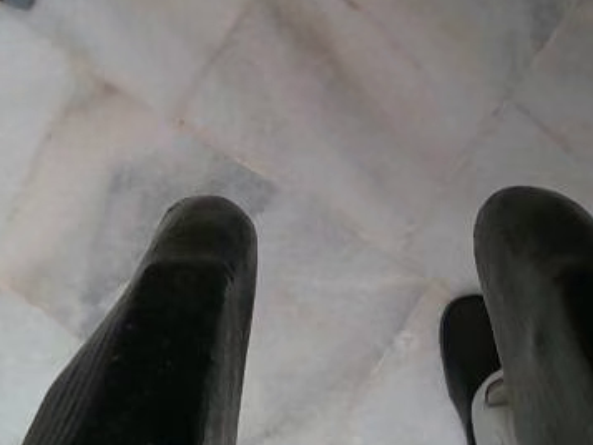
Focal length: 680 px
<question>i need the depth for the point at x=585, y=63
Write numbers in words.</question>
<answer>Sixty-four centimetres</answer>
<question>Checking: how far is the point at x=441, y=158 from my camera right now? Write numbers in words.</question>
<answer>Sixty-six centimetres</answer>
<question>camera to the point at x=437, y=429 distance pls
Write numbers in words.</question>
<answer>Sixty-five centimetres</answer>
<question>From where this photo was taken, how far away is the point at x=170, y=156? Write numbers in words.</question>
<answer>Seventy-two centimetres</answer>
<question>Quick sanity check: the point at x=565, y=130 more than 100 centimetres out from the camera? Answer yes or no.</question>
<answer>No</answer>
